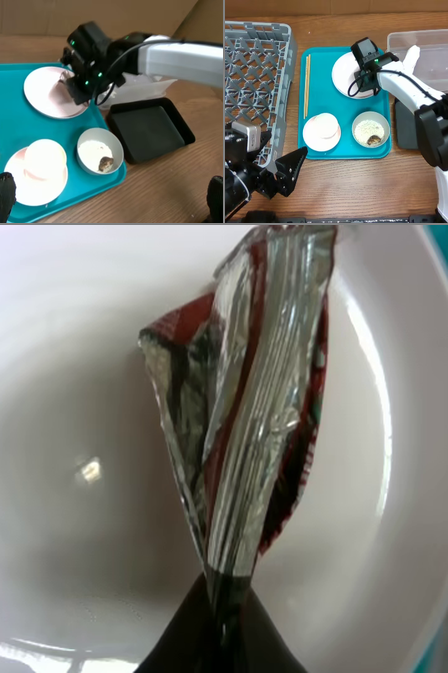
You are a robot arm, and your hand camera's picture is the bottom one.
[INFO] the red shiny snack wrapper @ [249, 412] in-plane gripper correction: right by 0.2 inches, up by 1.8 inches
